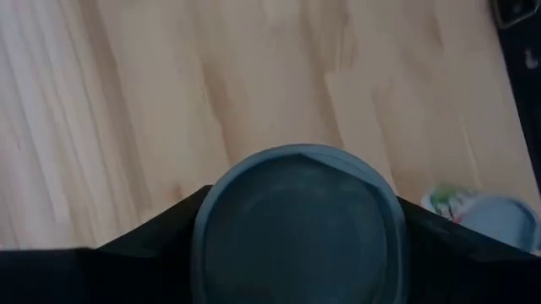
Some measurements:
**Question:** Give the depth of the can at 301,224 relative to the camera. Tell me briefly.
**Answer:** The scene depth at the can at 301,224 is 9 cm.

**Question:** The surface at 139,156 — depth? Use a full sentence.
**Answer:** Judging by eye, the surface at 139,156 is 35 cm from the camera.

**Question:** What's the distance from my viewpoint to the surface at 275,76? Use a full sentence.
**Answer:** The estimated depth of the surface at 275,76 from the camera is 33 cm.

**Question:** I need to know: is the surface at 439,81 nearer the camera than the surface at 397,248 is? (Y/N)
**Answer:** N

